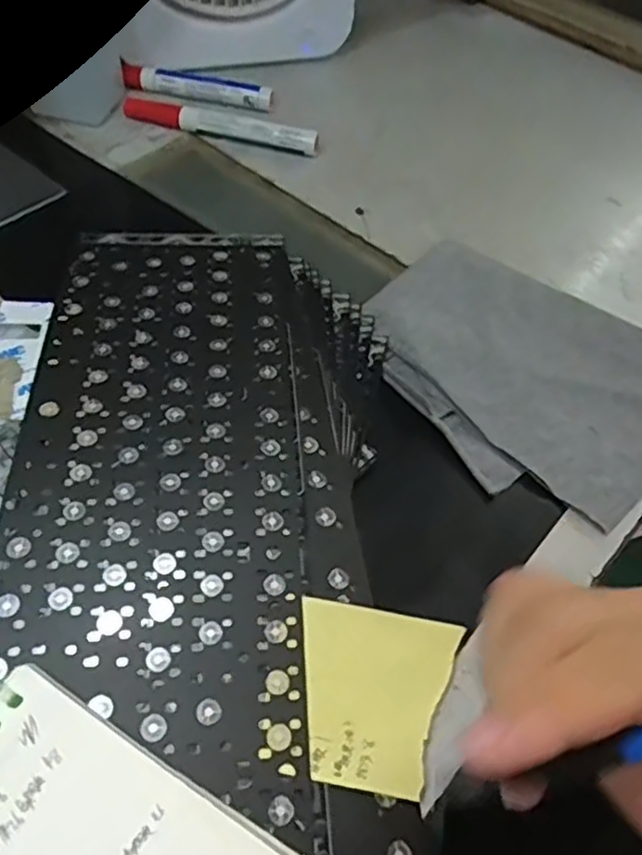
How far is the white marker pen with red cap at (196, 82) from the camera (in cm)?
50.0
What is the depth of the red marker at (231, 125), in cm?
47.8
